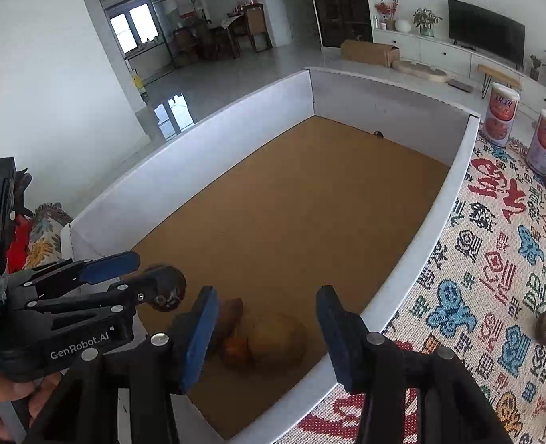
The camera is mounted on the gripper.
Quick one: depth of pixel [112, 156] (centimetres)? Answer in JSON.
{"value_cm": 156.5}
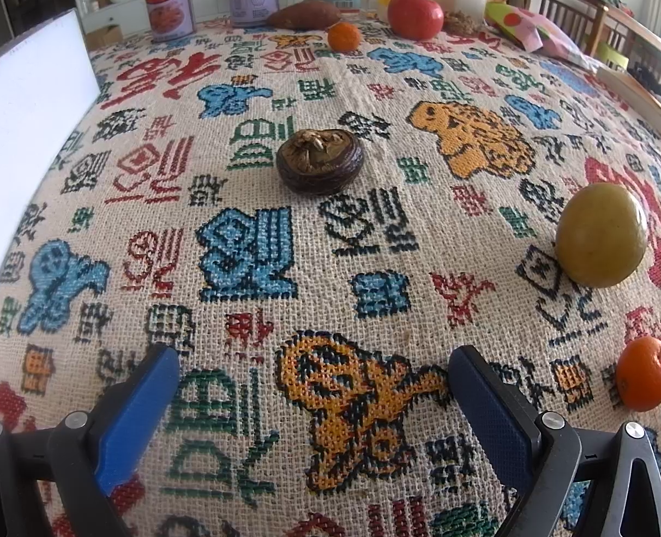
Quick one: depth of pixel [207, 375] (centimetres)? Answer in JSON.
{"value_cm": 10.9}
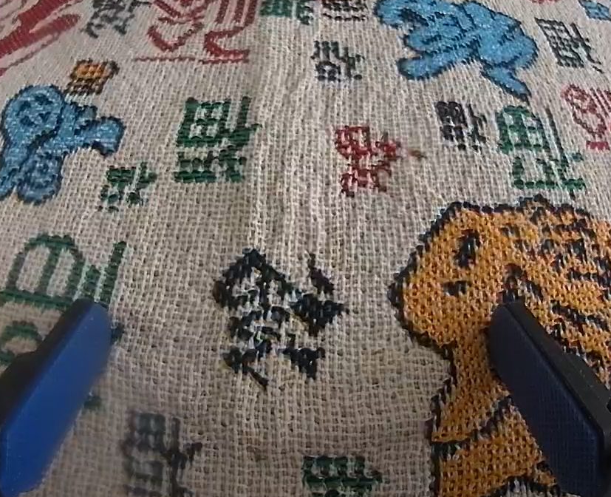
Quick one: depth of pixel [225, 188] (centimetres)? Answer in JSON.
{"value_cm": 13.3}
